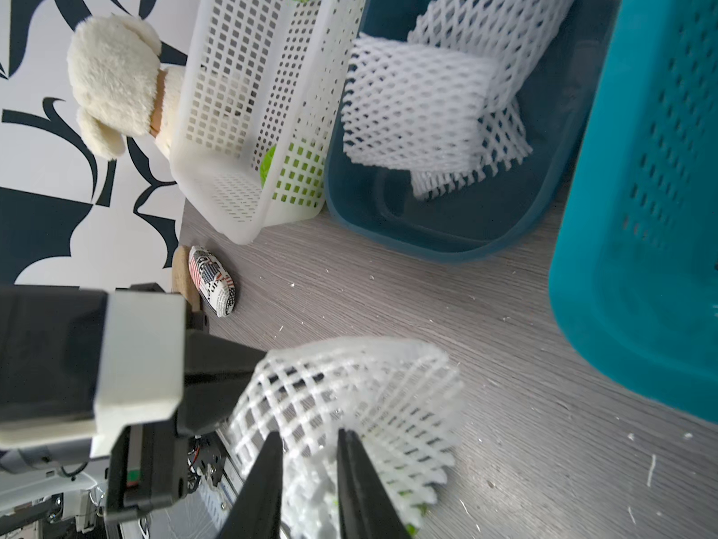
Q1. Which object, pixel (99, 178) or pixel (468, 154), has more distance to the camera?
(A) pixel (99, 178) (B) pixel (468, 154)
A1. (A)

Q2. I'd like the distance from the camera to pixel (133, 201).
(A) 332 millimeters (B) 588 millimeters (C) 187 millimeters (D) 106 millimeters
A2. (B)

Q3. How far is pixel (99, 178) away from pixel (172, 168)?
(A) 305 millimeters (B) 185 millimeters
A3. (A)

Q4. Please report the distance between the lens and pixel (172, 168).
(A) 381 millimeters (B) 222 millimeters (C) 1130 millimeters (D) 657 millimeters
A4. (A)

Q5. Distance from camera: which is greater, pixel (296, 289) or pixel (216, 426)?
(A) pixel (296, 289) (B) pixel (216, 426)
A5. (A)

